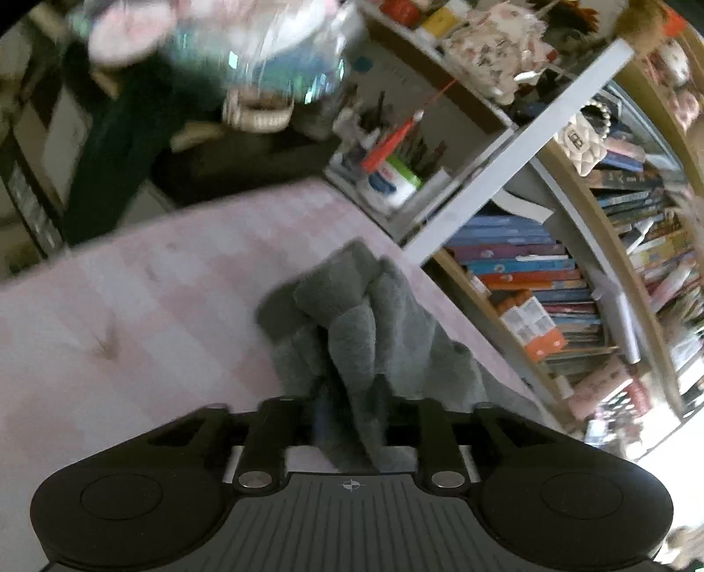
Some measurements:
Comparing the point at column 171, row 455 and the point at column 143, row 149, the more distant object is the point at column 143, row 149.
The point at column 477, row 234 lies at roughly 58.3 cm from the camera.
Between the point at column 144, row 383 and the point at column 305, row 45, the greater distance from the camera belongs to the point at column 305, row 45.
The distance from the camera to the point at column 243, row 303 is 19.9 cm.
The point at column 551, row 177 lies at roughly 53.7 cm from the camera.
